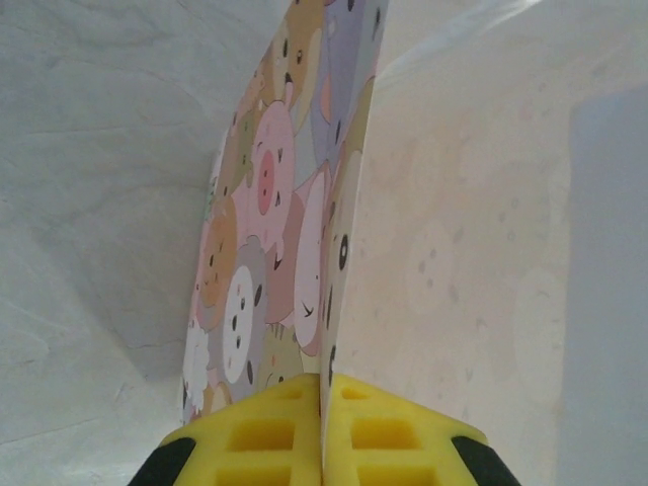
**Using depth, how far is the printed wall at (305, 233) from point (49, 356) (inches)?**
Best guess: 9.8 inches.

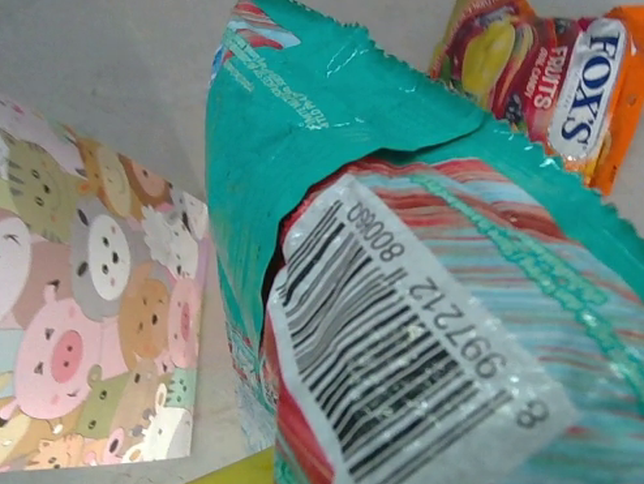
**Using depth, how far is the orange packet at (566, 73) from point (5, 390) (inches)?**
Best guess: 14.6 inches.

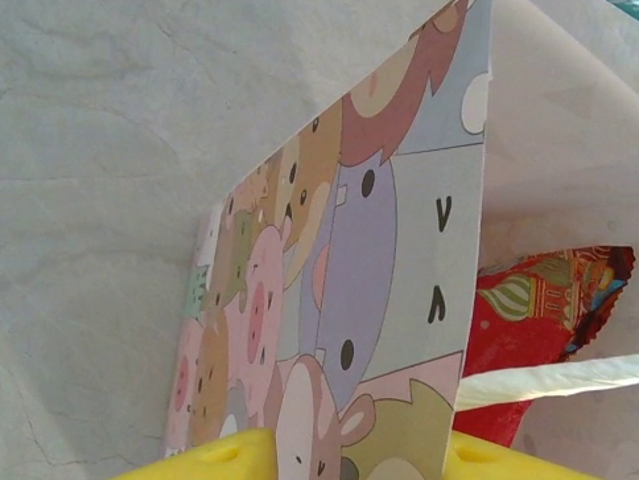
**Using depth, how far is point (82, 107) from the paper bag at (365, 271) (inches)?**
Best guess: 10.8 inches.

